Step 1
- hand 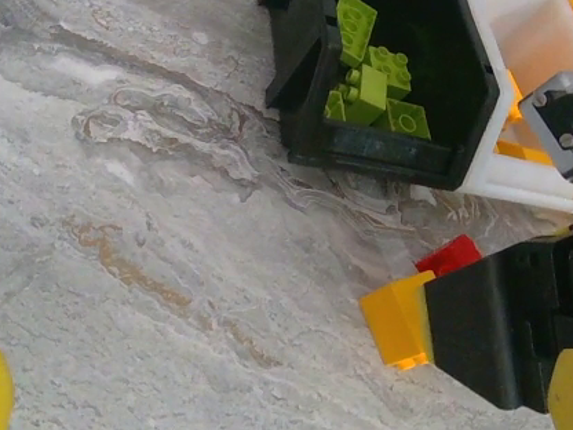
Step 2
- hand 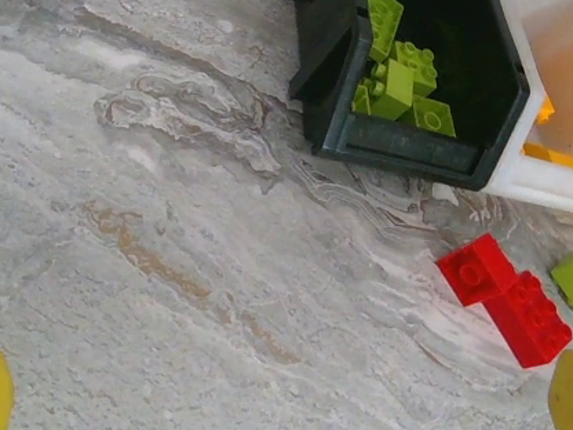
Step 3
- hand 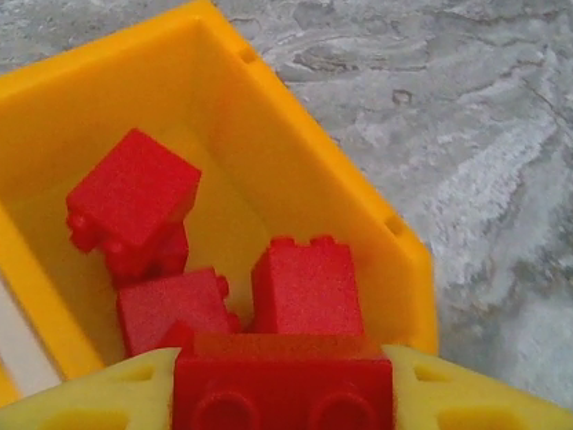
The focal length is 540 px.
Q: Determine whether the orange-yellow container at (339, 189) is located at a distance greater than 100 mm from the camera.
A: yes
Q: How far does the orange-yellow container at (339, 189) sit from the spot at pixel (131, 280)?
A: approximately 89 mm
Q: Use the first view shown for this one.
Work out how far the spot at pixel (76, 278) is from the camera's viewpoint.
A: approximately 245 mm
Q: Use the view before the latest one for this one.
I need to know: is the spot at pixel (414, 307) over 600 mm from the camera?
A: no
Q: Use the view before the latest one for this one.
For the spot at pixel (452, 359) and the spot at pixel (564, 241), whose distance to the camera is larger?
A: the spot at pixel (564, 241)
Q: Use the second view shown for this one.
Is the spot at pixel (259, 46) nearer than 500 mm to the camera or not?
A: yes
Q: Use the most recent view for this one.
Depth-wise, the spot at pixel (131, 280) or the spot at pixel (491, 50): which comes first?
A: the spot at pixel (131, 280)
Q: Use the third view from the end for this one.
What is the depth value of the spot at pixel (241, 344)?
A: approximately 267 mm
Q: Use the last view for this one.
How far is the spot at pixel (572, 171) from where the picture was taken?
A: approximately 337 mm
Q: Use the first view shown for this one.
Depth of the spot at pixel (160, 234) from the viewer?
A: approximately 272 mm
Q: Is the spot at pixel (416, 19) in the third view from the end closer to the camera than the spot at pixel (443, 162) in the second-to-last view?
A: no
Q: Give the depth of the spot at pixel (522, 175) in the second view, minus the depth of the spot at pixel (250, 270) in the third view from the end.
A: 56 mm
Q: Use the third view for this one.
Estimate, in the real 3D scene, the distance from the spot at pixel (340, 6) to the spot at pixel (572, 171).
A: approximately 179 mm
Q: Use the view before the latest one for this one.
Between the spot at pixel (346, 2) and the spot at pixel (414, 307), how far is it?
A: approximately 174 mm
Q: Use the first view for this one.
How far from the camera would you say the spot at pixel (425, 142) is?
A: approximately 322 mm
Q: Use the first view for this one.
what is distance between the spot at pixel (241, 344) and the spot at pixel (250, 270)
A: approximately 39 mm
